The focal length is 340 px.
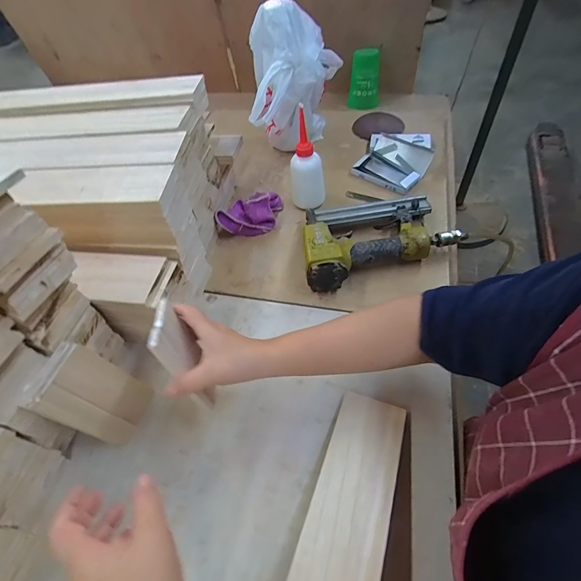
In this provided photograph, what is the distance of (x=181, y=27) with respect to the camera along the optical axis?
0.925 m

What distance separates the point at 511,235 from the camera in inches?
54.16

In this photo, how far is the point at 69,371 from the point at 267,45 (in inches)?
24.29

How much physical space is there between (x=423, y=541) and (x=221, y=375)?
0.269 meters

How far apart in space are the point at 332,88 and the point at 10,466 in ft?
3.443

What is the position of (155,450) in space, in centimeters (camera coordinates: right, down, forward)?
(-16.0, 19.1, 40.2)

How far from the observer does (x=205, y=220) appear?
0.551 m

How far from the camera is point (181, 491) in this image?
38.4cm

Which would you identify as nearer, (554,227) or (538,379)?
(538,379)

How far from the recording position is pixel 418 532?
1.157 feet

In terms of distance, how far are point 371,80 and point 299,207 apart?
1.411 ft

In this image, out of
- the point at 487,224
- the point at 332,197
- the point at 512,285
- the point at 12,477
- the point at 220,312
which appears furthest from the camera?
the point at 487,224

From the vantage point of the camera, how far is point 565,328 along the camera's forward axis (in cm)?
22.2

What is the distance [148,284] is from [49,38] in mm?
1102

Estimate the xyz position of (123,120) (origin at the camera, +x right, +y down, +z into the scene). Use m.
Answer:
(-0.260, -0.263, 0.525)

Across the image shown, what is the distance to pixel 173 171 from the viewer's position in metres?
0.452

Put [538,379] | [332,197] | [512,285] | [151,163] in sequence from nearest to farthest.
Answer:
1. [538,379]
2. [512,285]
3. [151,163]
4. [332,197]

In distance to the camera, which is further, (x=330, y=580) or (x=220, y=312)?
(x=220, y=312)

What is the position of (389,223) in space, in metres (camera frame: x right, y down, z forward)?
(0.166, -0.112, 0.566)

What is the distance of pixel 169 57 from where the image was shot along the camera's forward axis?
1.015 meters

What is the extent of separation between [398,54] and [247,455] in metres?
0.964

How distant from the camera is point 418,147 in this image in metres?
0.665

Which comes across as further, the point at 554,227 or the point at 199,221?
the point at 554,227
